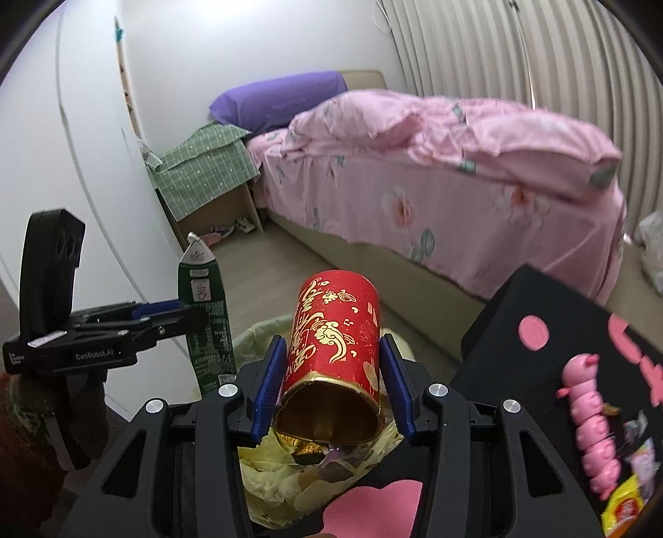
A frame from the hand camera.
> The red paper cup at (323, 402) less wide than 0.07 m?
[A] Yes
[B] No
[A]
